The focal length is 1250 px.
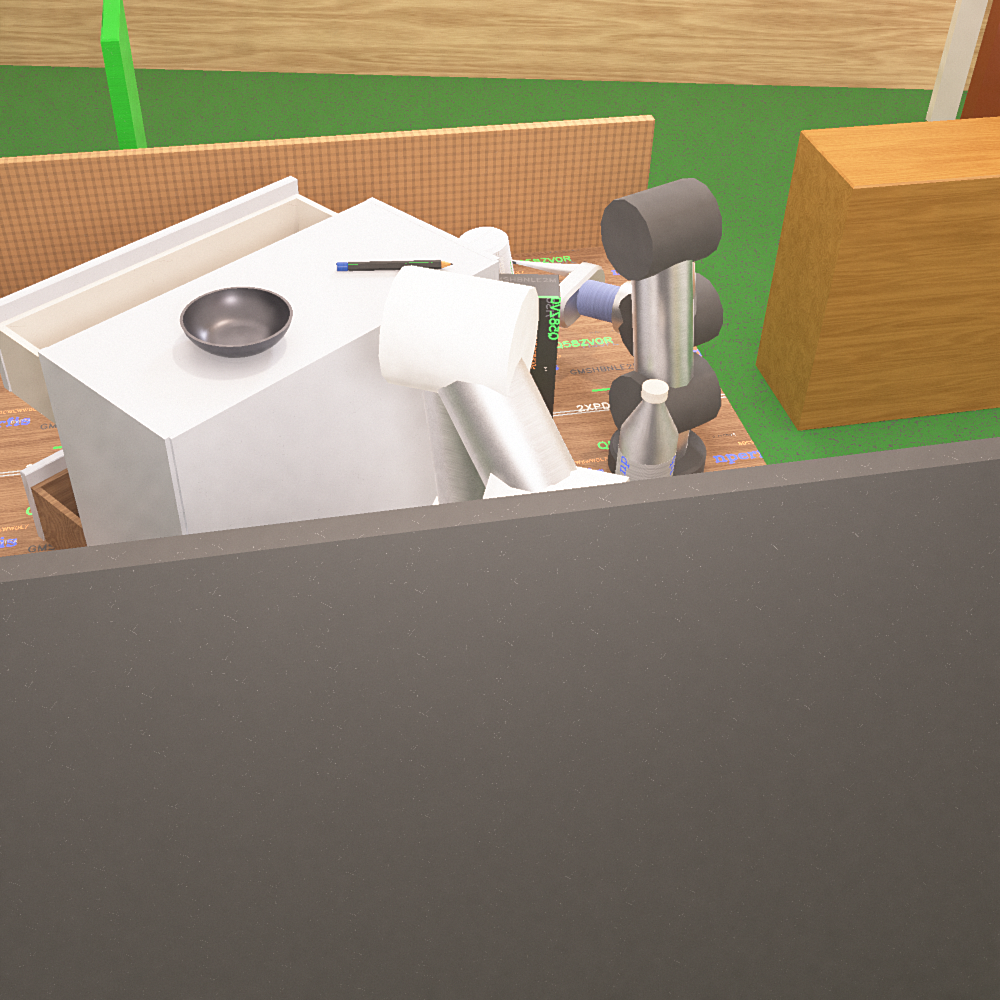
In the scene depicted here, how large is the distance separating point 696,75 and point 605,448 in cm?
319.3

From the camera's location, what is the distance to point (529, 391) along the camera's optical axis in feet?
3.427

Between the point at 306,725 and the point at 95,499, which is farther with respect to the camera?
the point at 95,499

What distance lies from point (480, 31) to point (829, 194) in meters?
2.148

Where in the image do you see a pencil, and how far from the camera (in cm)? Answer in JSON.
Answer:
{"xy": [390, 265], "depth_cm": 134.0}

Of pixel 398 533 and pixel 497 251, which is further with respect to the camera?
pixel 497 251

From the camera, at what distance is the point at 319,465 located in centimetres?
129.3

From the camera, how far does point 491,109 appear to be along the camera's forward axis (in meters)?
4.284

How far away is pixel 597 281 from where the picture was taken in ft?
5.775

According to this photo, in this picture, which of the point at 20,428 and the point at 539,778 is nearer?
the point at 539,778

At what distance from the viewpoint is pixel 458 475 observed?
3.824 ft

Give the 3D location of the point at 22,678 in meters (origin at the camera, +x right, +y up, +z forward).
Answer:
(-0.267, -0.100, 0.698)

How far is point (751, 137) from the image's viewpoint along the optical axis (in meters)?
4.170

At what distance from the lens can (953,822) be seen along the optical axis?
1024mm

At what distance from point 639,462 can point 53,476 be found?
692mm

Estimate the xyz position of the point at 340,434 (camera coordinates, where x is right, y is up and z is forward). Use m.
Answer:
(-0.165, 0.068, 1.296)

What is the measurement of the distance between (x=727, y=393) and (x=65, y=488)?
191.0cm

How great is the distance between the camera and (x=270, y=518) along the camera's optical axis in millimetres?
1272
